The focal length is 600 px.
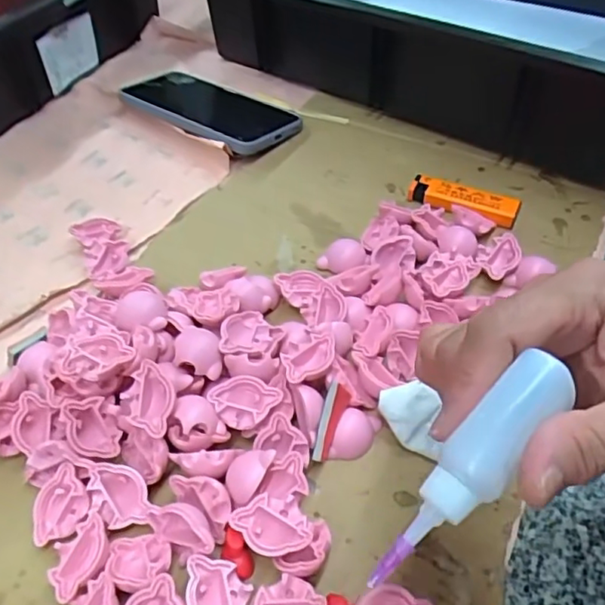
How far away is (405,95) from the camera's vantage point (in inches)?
19.49

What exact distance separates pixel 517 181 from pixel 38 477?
1.297ft

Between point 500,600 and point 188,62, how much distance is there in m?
0.552

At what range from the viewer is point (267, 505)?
284 mm

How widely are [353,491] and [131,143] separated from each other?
36.2cm

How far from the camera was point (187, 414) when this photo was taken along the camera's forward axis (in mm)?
309

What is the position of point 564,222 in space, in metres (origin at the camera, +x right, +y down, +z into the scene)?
(0.196, -0.059, 0.450)

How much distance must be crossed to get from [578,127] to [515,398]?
0.347 m

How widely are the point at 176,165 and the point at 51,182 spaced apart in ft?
0.333

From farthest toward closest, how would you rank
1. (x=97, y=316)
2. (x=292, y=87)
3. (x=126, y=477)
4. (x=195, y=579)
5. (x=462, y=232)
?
(x=292, y=87)
(x=462, y=232)
(x=97, y=316)
(x=126, y=477)
(x=195, y=579)

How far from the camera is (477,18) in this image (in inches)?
28.42

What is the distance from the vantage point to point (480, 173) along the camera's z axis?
49.2 centimetres

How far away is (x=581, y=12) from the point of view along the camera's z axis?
0.649m

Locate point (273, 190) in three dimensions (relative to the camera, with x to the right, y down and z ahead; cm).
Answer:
(-2.2, -8.7, 46.7)

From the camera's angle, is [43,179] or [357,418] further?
[43,179]

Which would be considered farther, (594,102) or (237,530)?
(594,102)

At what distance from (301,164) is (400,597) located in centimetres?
35.4

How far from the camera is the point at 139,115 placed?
54.5cm

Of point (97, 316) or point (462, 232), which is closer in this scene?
point (97, 316)

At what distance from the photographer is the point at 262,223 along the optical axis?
445mm

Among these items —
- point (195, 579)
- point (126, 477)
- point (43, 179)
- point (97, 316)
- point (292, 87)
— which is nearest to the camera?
point (195, 579)

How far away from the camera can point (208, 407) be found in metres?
0.318

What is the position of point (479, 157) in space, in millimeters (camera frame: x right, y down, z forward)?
(148, -121, 503)
